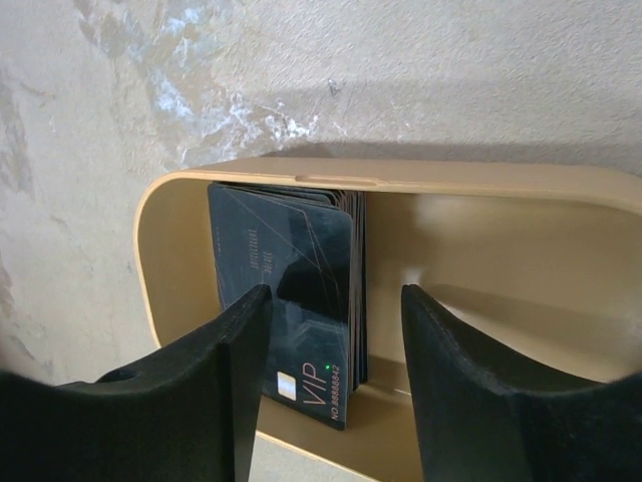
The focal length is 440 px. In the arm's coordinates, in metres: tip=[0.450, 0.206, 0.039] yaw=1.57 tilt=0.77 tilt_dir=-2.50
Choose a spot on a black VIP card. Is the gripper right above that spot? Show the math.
Black VIP card: pixel (283, 235)
Where the gripper would land: (335, 292)
Gap right in the picture ≈ -0.015 m
Gap up in the picture ≈ 0.020 m
Picture right, in the arm's axes = (cos(yaw), sin(yaw)) = (cos(1.57), sin(1.57)) = (0.001, 1.000)
Picture up, in the arm's axes = (-sin(yaw), cos(yaw)) = (-1.000, 0.001)
Move = gap right · picture right + gap up · picture up = -0.015 · (0.001, 1.000) + 0.020 · (-1.000, 0.001) = (-0.020, -0.015) m
Goal = tip + move = (0.450, 0.206) + (-0.020, -0.015) = (0.430, 0.191) m
Length of the move = √((-0.020)² + (-0.015)²) = 0.025 m
Lined up (within 0.02 m)? 0.025 ≥ 0.02, so no
